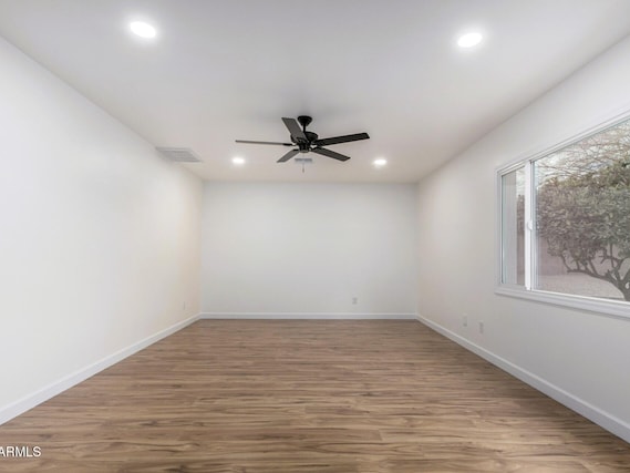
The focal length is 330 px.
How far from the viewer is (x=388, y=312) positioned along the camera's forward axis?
632 centimetres

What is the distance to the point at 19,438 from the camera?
2049 mm

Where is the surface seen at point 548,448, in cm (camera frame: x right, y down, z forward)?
(140, 127, 199)

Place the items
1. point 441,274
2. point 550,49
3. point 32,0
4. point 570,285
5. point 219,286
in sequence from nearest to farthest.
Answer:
point 32,0 → point 550,49 → point 570,285 → point 441,274 → point 219,286

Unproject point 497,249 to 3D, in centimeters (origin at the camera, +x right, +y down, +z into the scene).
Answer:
(197, 14, 359)

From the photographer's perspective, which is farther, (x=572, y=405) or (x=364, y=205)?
(x=364, y=205)

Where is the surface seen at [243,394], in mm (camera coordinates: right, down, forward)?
(-588, 1296, 2732)

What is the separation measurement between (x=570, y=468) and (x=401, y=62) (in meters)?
2.71

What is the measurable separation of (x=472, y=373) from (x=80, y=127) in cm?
432

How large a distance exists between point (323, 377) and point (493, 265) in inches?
86.6

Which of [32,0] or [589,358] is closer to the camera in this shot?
[32,0]

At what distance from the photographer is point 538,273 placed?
10.2 ft

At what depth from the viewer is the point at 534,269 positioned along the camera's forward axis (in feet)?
10.4

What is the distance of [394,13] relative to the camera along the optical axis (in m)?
1.94

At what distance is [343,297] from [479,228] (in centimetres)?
301

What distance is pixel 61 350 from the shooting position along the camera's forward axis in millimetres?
2741

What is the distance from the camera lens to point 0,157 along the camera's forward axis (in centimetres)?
221

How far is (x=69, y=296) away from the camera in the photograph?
284 centimetres

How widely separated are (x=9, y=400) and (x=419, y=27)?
11.9 ft

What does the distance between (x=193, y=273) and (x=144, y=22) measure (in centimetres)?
440

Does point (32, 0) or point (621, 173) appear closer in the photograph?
point (32, 0)

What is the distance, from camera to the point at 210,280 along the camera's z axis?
6.28 metres

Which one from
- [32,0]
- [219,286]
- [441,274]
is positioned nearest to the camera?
[32,0]
